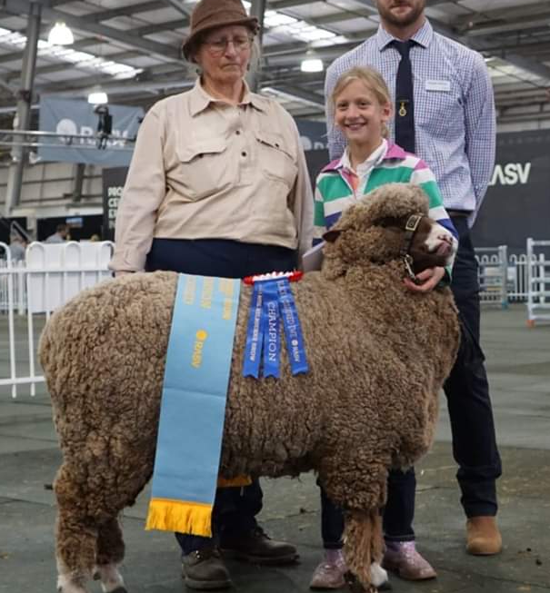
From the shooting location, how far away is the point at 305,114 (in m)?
41.8

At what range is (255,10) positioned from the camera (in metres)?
24.2

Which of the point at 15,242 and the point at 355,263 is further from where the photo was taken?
the point at 15,242

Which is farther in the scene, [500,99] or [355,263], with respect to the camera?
[500,99]

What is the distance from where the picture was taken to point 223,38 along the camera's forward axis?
376 centimetres

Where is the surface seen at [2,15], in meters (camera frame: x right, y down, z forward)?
(-7.29, -7.51, 30.03)

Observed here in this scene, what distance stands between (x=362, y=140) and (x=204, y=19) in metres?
0.67

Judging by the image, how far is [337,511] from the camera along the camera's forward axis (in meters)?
3.76

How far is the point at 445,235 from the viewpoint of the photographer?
11.4 ft

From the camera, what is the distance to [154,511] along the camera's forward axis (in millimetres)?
3390

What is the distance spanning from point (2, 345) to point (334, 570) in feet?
38.1

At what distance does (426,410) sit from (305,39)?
2883cm

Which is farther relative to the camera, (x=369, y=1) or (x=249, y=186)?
(x=369, y=1)

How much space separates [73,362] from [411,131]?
148 cm

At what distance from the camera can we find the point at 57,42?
87.6 feet

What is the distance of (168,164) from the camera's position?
12.4 feet

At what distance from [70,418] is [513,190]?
785 inches

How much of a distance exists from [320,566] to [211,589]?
37 centimetres

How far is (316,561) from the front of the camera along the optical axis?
4.02 metres

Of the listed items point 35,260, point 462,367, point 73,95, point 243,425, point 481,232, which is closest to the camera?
point 243,425

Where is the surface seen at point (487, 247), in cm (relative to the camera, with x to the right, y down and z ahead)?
(442, -102, 2332)

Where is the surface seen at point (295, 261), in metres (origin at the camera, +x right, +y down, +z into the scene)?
(0.07, -0.13, 4.00)

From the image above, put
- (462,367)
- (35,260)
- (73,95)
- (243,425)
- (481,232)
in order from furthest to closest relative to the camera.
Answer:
(73,95)
(481,232)
(35,260)
(462,367)
(243,425)
